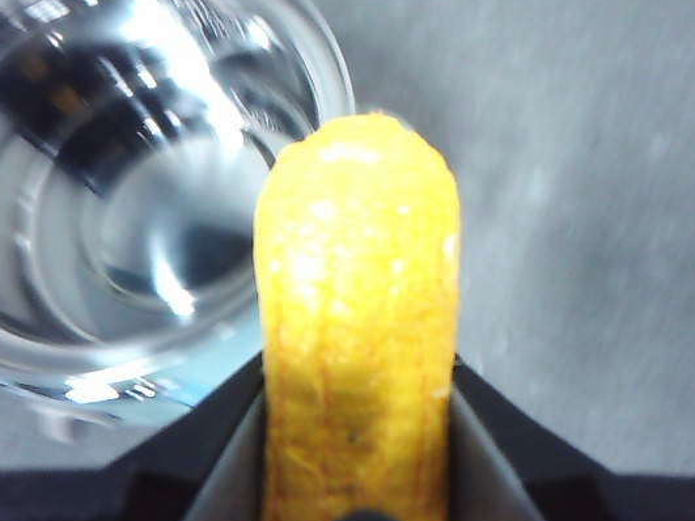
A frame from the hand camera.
Measure how far the corn at <359, 341> and the spot at pixel <429, 460> are from each other. Use a full sentence.
Answer:
Going straight from the corn at <359, 341> to the spot at pixel <429, 460> covers 2.6 cm.
Work out whether the corn at <359, 341> or the spot at pixel <694, 177> is the more distant one. Use a full sentence.
Answer:
Between the corn at <359, 341> and the spot at pixel <694, 177>, the more distant from the lens is the spot at pixel <694, 177>.
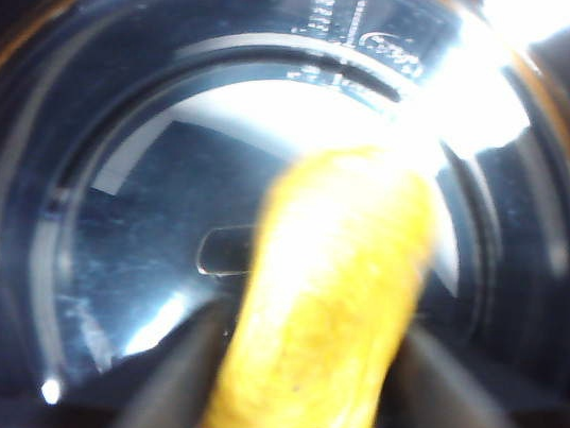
Measure how far the short yellow-orange corn cob at <325, 314> and the spot at pixel <51, 175> are from each other. Use a full sentence.
Answer:
Going straight from the short yellow-orange corn cob at <325, 314> to the spot at pixel <51, 175> covers 9.3 cm.
Work out whether the short yellow-orange corn cob at <325, 314> or the spot at pixel <130, 215> is the more distant one. Use a full sentence.
Answer:
Between the short yellow-orange corn cob at <325, 314> and the spot at pixel <130, 215>, the more distant from the lens is the spot at pixel <130, 215>.
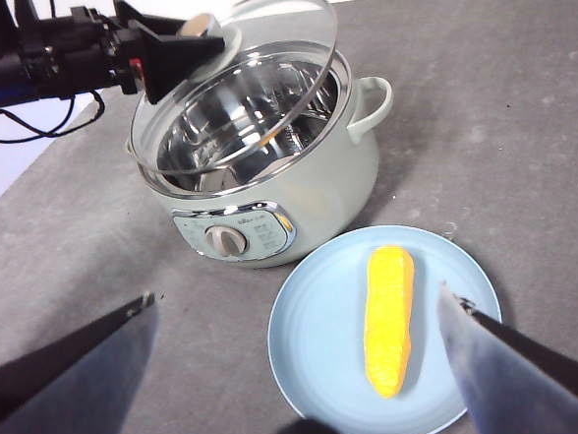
Measure how far the sage-green steamer at <303, 181> and the light-blue plate at <313, 348> are from each other. Use a full sentence.
Answer:
Going straight from the sage-green steamer at <303, 181> to the light-blue plate at <313, 348> covers 15.3 cm.
Work out whether the yellow-orange corn at <389, 319> or the spot at pixel <220, 137> is the more distant one. Use a full sentence.
Answer:
Between the yellow-orange corn at <389, 319> and the spot at pixel <220, 137>, the more distant from the lens is the spot at pixel <220, 137>.
